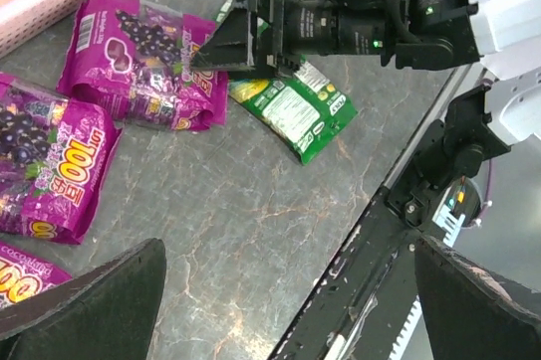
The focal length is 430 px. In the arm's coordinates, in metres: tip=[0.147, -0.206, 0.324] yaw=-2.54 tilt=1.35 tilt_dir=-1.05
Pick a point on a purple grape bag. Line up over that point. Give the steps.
Purple grape bag: at (135, 43)
Going straight down, the gripper lands at: (174, 343)
Error right in the picture: about -0.082 m
Error up in the picture: about 0.292 m
Picture right, in the arm's axes = (cos(yaw), sin(yaw)) = (cos(-2.54), sin(-2.54)) = (-0.824, -0.566)
Picture up, in the arm's axes = (-sin(yaw), cos(yaw)) = (0.566, -0.824)
Move = error right * picture right + error up * picture up = -0.082 * (-0.824, -0.566) + 0.292 * (0.566, -0.824) = (0.233, -0.194) m
Target = tip + move = (0.147, -0.206) + (0.233, -0.194) = (0.380, -0.400) m
Distance to move = sqrt(0.233^2 + (-0.194)^2) = 0.303 m
Lined up before moving (within 0.02 m)? 0.303 >= 0.02, so no
